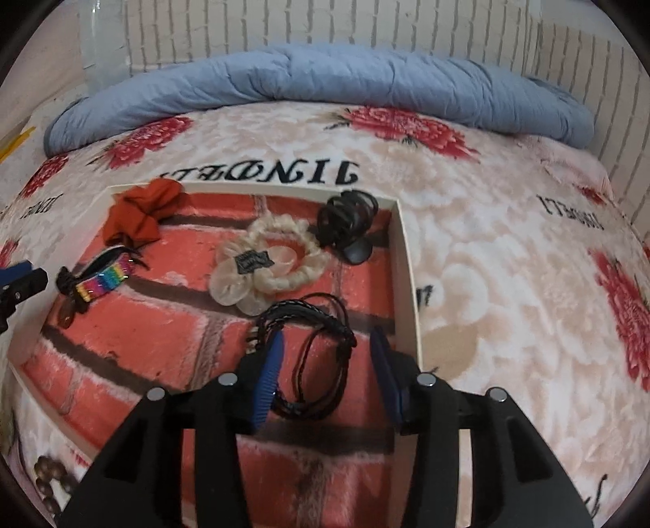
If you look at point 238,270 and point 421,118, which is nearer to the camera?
point 238,270

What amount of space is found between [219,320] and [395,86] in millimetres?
586

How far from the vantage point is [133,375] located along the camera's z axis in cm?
12.1

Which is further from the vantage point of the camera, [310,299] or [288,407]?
[310,299]

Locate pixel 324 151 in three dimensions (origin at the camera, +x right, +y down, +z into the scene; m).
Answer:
(-0.001, -0.152, 0.307)

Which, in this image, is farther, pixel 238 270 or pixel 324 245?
pixel 324 245

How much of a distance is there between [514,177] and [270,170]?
1.337 ft

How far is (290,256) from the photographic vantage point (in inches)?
6.68

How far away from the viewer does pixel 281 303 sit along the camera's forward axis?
0.519ft

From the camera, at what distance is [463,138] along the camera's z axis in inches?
16.65

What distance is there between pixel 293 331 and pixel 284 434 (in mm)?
66

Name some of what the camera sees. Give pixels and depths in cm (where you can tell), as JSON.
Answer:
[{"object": "black braided leather bracelet", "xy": [317, 345]}, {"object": "rolled blue quilt", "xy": [325, 81], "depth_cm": 45.5}, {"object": "floral blanket", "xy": [508, 264], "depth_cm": 19.4}, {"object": "cream flower scrunchie", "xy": [264, 266], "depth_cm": 16.0}]

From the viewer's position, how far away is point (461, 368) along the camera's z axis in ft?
0.46

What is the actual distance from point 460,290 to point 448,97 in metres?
0.54

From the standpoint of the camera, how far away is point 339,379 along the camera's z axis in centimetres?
13.6

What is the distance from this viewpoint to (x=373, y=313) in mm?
168

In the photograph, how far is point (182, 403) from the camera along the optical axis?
0.06m

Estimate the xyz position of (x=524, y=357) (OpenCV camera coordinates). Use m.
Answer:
(0.151, 0.069, 0.137)
